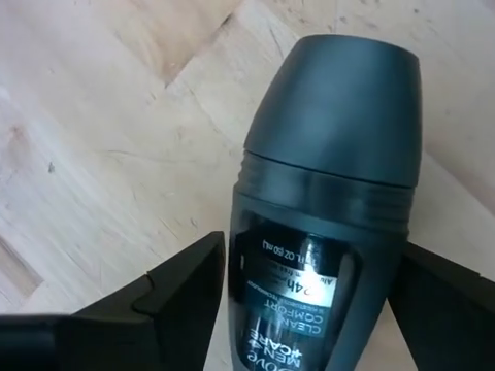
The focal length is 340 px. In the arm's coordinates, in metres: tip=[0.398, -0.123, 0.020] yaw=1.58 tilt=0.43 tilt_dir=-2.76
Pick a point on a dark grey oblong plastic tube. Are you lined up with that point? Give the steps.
Dark grey oblong plastic tube: at (327, 181)
Where the gripper would land: (302, 247)
Error right in the image ≈ 0.009 m
Error up in the image ≈ 0.019 m
Image right, in the arm's axes = (cos(yaw), sin(yaw)) = (cos(1.58), sin(1.58)) = (-0.009, 1.000)
Image up, in the arm's axes = (-sin(yaw), cos(yaw)) = (-1.000, -0.009)
Move = error right * image right + error up * image up = 0.009 * (-0.009, 1.000) + 0.019 * (-1.000, -0.009) = (-0.019, 0.009) m
New position = tip + move = (0.398, -0.123) + (-0.019, 0.009) = (0.379, -0.114) m
Length of the move = sqrt((-0.019)^2 + 0.009^2) = 0.021 m
Lined up (within 0.02 m)? 0.021 >= 0.02, so no
